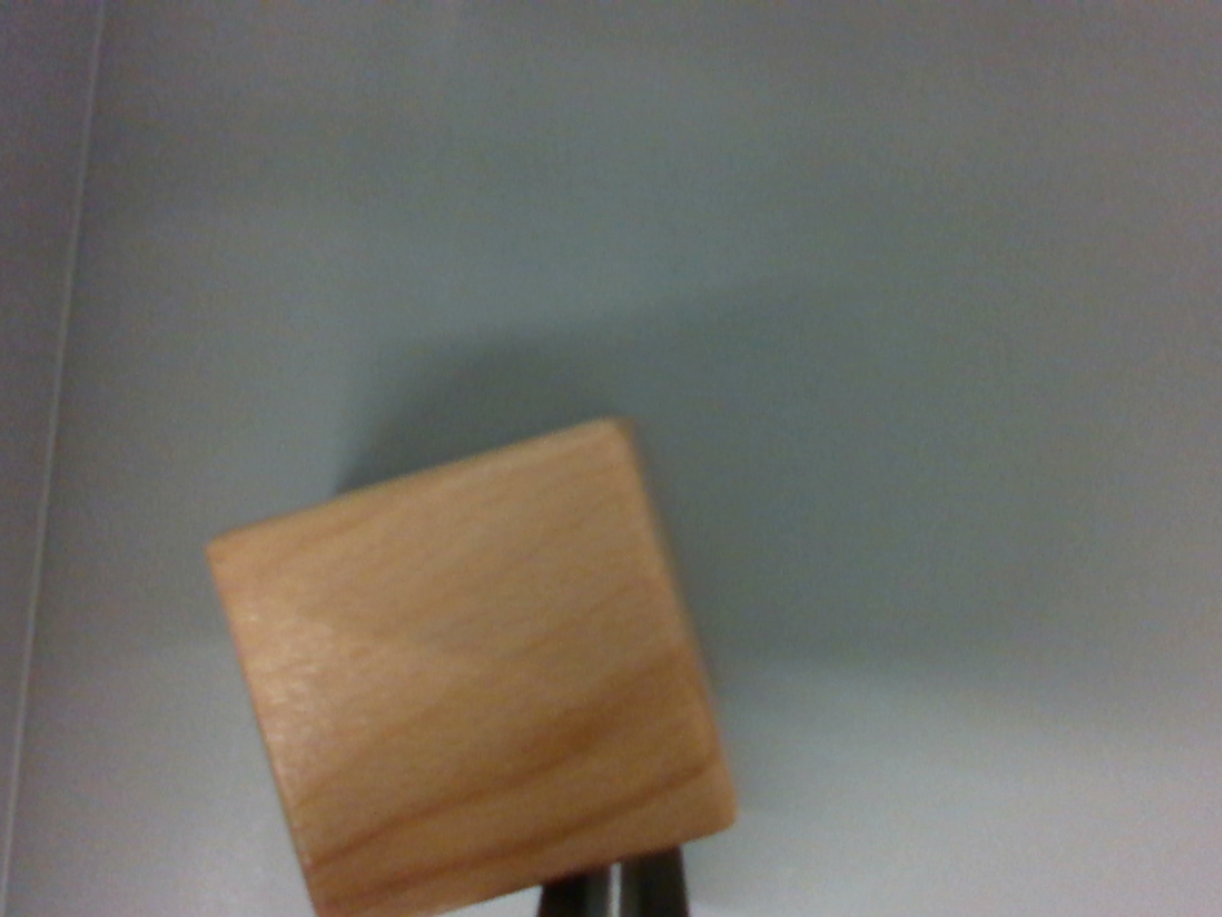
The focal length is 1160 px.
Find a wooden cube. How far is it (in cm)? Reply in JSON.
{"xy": [464, 639], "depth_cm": 12.1}
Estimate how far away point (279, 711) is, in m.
0.122
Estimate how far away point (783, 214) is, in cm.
15.5
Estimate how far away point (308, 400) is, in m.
0.157
